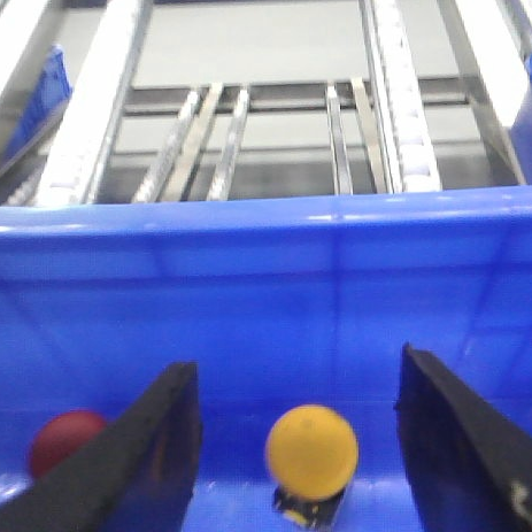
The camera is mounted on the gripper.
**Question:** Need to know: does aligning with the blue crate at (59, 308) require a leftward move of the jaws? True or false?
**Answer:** True

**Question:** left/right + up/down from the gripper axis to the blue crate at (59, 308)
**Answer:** Left 10.4 centimeters; down 4.4 centimeters

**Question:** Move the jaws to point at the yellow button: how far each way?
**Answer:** Right 0.7 centimeters; down 9.4 centimeters

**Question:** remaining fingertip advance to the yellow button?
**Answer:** About 9.3 centimeters

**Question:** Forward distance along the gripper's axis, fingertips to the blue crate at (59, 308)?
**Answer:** About 12.6 centimeters

